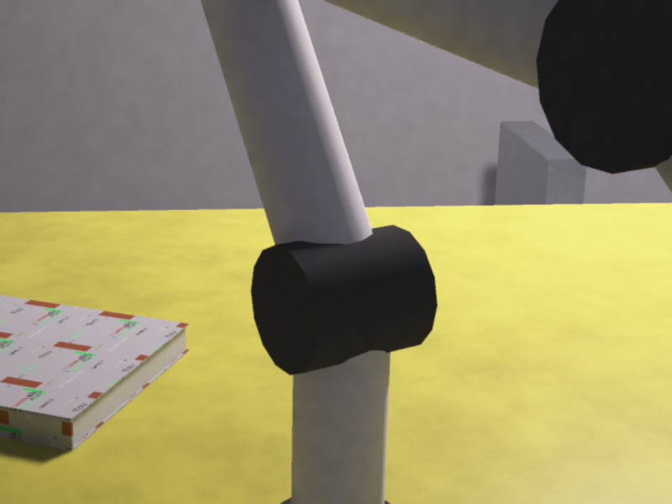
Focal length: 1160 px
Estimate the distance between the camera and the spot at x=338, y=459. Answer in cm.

From the look of it, the spot at x=338, y=459 is 52.1 centimeters from the camera.

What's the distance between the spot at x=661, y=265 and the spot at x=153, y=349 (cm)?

Measured point to point, the spot at x=661, y=265 and the spot at x=153, y=349 are 49.7 centimeters apart.

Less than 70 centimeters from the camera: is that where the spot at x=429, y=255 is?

no

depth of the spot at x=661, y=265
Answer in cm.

The spot at x=661, y=265 has a depth from the camera of 105.0 centimeters.

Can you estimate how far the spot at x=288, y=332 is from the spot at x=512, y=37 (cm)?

The Euclidean distance from the spot at x=512, y=37 to the spot at x=288, y=332 measures 18.3 centimeters.

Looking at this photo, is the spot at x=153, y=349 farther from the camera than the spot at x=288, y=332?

yes

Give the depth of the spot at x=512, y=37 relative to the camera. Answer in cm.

The estimated depth of the spot at x=512, y=37 from the camera is 37.5 centimeters.

